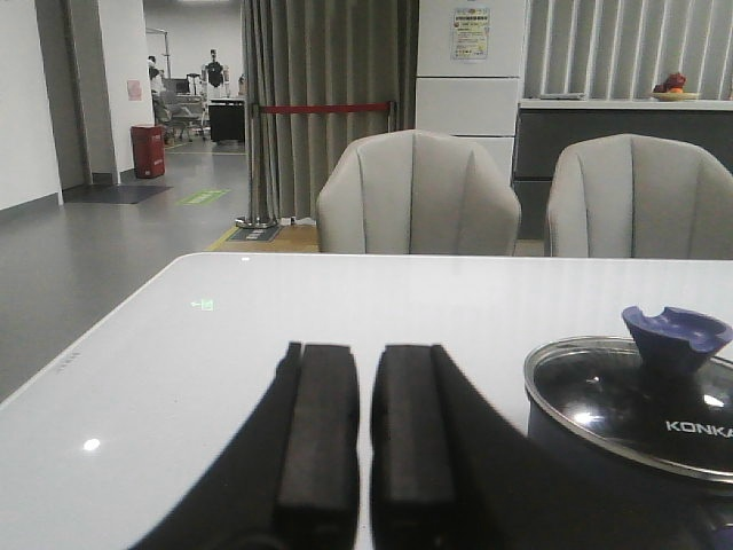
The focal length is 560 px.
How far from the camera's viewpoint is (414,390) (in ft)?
0.33

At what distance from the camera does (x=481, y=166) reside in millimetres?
1352

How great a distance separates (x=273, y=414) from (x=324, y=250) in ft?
4.07

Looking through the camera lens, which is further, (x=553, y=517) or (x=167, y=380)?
(x=167, y=380)

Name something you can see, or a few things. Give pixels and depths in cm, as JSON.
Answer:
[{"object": "lid", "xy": [636, 400], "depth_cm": 32.1}]

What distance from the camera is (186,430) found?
462 mm

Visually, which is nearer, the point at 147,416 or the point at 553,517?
the point at 553,517

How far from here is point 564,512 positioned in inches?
2.68

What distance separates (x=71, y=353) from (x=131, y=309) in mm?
137

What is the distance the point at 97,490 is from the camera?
39.5cm

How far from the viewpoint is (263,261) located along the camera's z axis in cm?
89.0

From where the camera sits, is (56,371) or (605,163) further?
(605,163)

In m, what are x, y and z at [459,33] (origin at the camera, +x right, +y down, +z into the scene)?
(0.500, -1.170, 3.062)

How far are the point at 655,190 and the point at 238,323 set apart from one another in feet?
3.62

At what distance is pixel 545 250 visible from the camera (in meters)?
1.29

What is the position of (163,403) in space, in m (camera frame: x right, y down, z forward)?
(-0.180, 0.136, 0.497)

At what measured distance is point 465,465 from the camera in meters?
0.08

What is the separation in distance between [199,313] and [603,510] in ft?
2.20
